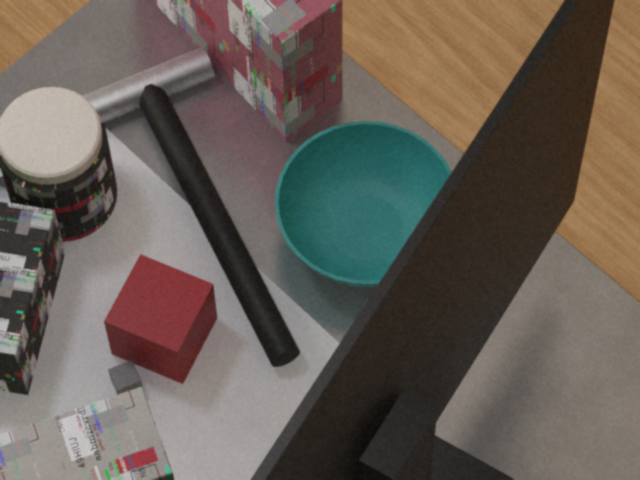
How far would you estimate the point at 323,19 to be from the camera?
1.68 metres

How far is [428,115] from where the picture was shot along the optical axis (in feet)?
8.23

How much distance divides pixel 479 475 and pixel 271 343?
0.19m

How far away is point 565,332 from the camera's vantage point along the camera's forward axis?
67.69 inches

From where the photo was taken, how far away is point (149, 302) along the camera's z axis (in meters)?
1.67

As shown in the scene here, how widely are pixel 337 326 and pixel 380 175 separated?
13.3 cm

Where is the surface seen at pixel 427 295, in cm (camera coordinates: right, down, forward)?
(6.5, 3.3, 132.6)

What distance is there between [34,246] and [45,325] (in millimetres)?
80

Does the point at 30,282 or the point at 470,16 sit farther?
the point at 470,16

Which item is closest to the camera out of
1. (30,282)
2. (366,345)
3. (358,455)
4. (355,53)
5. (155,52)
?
(366,345)

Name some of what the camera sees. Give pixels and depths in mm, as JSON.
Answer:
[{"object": "block", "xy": [125, 377], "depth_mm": 1684}, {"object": "hammer", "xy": [199, 187], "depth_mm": 1751}]

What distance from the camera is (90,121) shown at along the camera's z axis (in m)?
1.68

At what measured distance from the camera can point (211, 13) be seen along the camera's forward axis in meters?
1.75

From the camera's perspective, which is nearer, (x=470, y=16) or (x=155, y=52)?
(x=155, y=52)

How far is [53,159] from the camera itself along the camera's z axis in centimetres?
166.7

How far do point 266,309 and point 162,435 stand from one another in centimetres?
12.6

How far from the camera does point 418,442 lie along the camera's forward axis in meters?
1.39

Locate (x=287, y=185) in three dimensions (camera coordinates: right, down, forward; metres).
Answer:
(-0.026, -0.043, 1.736)
